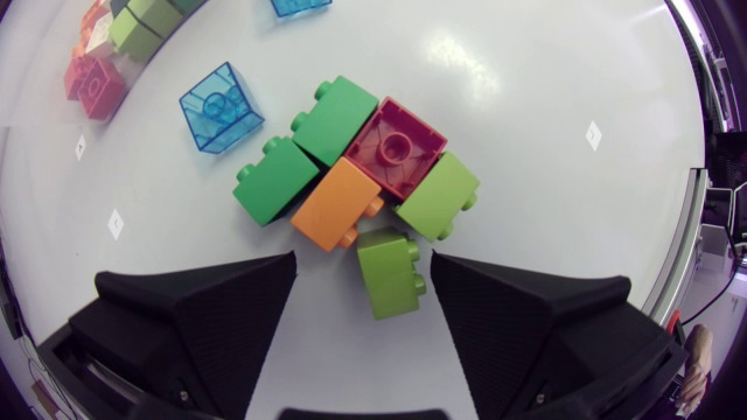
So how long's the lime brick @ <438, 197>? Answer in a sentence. Lengthwise, the lime brick @ <438, 197> comes in at around 31 millimetres.
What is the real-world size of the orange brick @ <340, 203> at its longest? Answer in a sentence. Judging from the image, the orange brick @ <340, 203> is about 32 millimetres long.
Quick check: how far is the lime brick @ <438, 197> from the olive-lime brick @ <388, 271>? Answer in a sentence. The Euclidean distance from the lime brick @ <438, 197> to the olive-lime brick @ <388, 271> measures 34 millimetres.
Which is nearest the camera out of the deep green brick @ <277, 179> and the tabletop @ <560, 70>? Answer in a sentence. Of the deep green brick @ <277, 179> and the tabletop @ <560, 70>, the lower depth value goes to the deep green brick.
